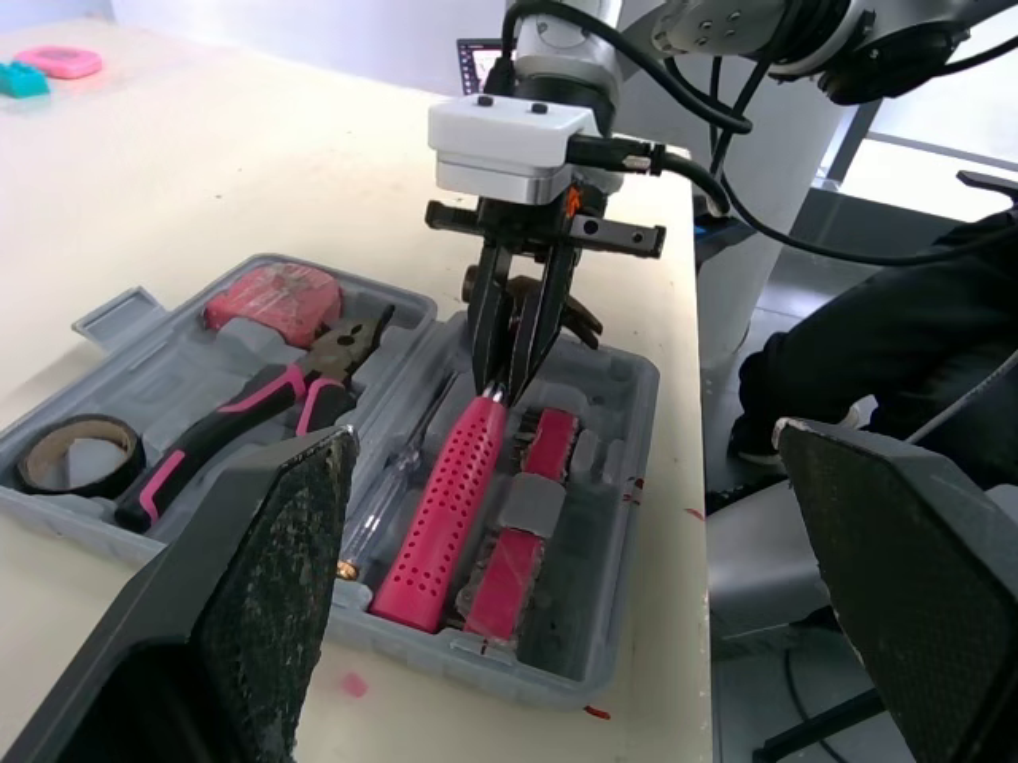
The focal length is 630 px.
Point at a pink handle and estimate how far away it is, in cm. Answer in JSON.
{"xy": [411, 595], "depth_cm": 20.5}
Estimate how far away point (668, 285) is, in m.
0.448
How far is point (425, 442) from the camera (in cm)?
26.9
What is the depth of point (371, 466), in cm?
25.0
